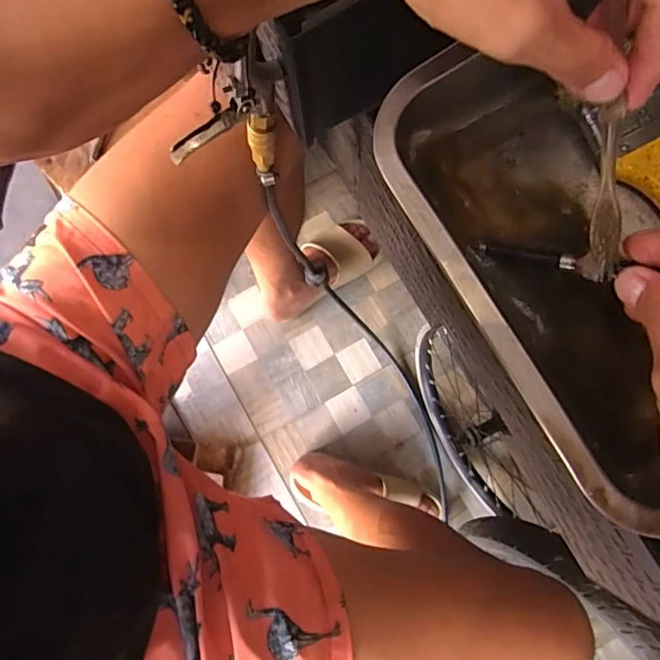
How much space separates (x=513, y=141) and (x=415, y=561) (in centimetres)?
39.4

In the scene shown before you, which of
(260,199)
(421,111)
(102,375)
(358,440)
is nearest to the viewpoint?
(421,111)

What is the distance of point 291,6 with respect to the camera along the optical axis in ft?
0.718

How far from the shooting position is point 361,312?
3.339ft

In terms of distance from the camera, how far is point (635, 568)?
250 mm

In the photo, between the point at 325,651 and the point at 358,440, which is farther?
the point at 358,440

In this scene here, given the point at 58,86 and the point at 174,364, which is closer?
the point at 58,86

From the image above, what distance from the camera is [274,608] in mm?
418

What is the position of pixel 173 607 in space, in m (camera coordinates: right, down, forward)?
(-0.122, 0.216, 0.401)

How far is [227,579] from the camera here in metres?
0.426

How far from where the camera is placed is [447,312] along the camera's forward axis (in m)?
0.303

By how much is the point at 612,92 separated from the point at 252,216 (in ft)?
1.115

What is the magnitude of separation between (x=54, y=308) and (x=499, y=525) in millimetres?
612

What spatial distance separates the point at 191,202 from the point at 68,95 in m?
0.227

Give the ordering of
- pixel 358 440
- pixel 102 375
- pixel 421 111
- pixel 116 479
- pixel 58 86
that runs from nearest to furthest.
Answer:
pixel 58 86, pixel 421 111, pixel 116 479, pixel 102 375, pixel 358 440

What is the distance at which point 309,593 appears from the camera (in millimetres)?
431

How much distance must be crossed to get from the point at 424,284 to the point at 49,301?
1.047 ft

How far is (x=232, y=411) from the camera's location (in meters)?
0.984

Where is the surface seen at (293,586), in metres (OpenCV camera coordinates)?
(-0.031, 0.216, 0.433)

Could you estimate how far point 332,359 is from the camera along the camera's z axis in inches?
39.58

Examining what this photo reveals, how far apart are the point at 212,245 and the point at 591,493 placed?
375mm

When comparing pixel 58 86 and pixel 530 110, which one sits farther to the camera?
pixel 530 110

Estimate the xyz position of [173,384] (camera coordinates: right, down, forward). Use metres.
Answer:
(-0.164, 0.057, 0.541)
